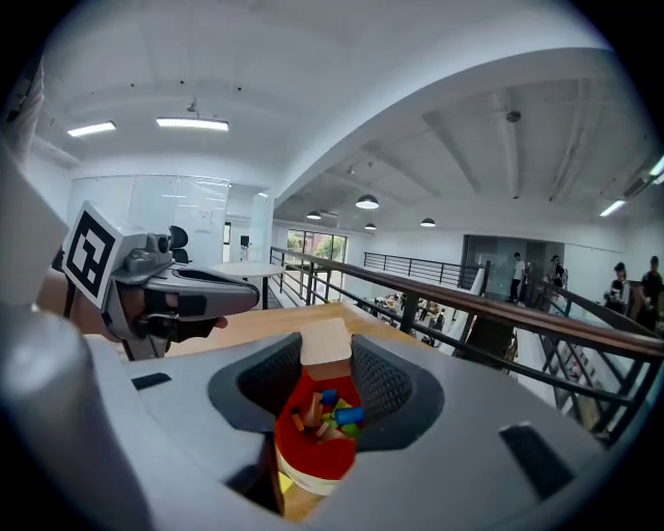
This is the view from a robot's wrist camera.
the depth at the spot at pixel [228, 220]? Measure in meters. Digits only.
5.560
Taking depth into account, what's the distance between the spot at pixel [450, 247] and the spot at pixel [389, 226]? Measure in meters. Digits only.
2.963
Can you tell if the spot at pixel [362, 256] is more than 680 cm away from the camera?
yes
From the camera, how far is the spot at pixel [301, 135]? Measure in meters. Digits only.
2.355
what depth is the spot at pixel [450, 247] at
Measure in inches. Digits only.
207.4
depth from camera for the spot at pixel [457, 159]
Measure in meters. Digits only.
2.895
